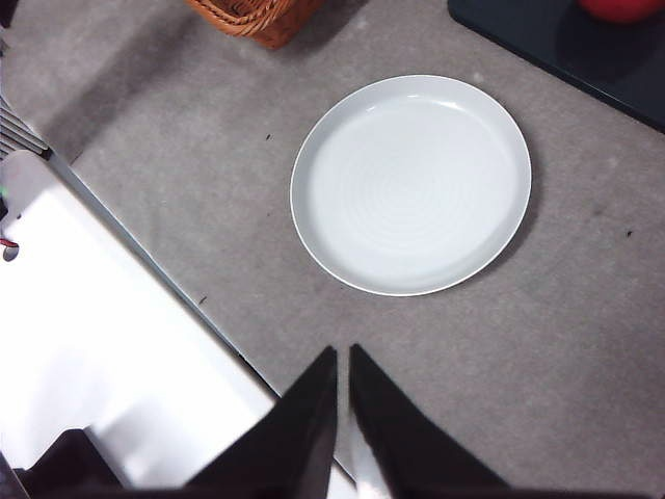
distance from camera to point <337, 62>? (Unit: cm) 43.4
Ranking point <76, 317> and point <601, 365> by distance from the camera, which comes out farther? point <76, 317>
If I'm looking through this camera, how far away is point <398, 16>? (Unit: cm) 43.0
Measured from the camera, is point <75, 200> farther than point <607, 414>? Yes.
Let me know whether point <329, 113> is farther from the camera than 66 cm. No.
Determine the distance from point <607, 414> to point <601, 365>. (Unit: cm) 3.0
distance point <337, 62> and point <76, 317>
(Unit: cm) 33.3
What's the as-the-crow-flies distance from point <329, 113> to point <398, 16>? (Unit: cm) 12.0
